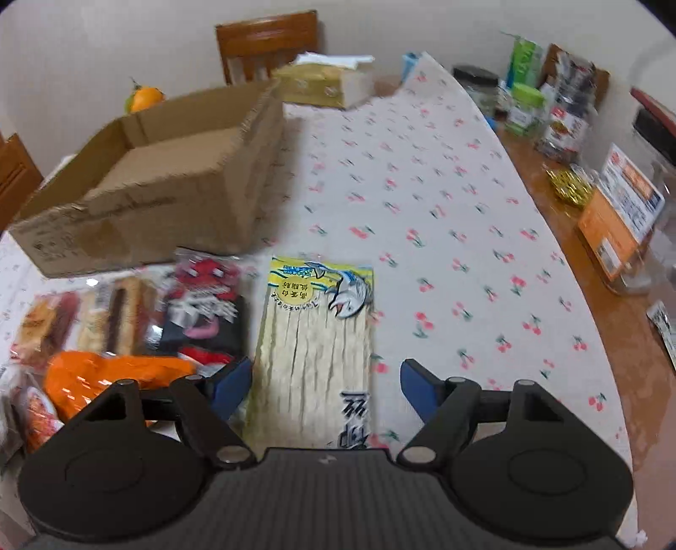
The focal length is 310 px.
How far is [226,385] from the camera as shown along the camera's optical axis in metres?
0.11

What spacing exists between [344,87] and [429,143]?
0.15 metres

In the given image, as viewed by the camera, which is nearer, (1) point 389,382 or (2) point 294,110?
(1) point 389,382

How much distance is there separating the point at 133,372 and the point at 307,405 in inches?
3.98

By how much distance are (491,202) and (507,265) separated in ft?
0.25

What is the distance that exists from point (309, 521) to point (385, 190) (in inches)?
10.60

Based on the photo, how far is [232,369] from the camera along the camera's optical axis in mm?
123

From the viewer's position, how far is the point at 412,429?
0.488ft

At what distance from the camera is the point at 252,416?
157mm

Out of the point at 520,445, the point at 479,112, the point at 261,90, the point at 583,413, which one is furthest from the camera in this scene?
the point at 261,90

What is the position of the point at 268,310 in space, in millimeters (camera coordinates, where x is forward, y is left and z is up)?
(197, 38, -13)

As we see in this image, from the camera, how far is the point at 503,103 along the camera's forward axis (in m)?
0.38

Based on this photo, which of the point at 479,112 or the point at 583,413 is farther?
the point at 479,112

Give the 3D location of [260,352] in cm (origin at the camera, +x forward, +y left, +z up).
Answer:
(18.1, 4.0, -3.7)

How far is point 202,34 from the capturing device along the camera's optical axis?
0.86 metres

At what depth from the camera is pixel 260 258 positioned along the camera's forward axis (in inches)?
9.00

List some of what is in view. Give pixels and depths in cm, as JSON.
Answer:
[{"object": "long fish-strip packet", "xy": [317, 339], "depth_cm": 18.5}]

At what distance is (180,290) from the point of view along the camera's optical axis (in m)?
0.18
